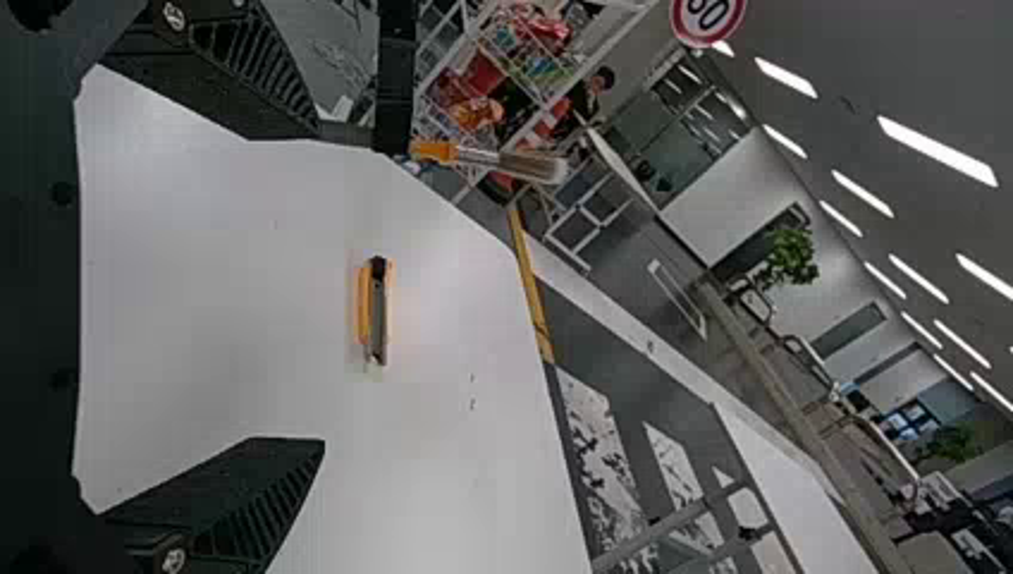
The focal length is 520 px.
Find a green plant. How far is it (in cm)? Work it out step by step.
Pixel: (789, 269)
Endpoints: (778, 228), (787, 282)
Span in the image = √((787 − 778)² + (282 − 228)²) = 55 px
Real span ≈ 74.7 cm
Distance from the camera = focal length × real span / span in the image = 520 × 74.7 / 55 = 706.3 cm
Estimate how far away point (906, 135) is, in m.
4.28
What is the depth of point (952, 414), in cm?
698.5
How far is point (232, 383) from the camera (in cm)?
35.3
